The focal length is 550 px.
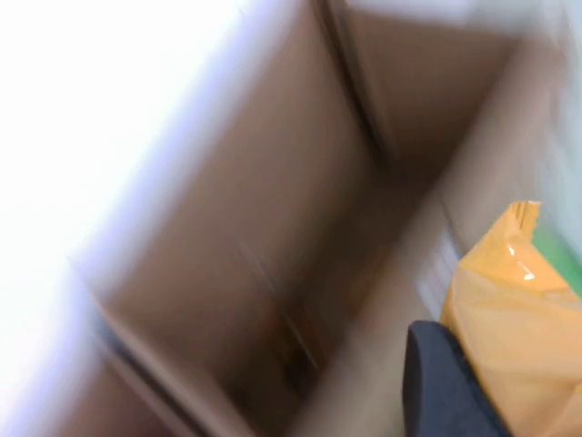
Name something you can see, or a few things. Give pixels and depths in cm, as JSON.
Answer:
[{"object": "orange packet", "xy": [514, 310], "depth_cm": 9.1}]

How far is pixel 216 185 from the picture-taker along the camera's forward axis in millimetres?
408

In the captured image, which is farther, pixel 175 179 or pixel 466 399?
pixel 175 179

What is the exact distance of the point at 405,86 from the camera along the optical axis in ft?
1.517

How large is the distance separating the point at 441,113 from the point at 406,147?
6.6 centimetres

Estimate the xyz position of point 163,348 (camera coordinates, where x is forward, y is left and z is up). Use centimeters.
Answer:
(42.5, 9.6, -9.4)

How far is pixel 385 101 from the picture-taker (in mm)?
488

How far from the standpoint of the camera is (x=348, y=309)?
504mm

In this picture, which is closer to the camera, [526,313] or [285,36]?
[526,313]

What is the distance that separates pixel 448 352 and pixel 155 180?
1.084 feet

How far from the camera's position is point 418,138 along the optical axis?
0.513 meters

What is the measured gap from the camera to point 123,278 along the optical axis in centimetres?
38.5

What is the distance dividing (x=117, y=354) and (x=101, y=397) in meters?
0.033

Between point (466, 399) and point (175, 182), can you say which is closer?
point (466, 399)

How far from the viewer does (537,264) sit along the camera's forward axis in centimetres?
9.8

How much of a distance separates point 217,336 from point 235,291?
42 millimetres

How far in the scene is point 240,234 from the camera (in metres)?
0.443

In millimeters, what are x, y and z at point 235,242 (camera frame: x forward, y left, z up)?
(443, 42, -13)
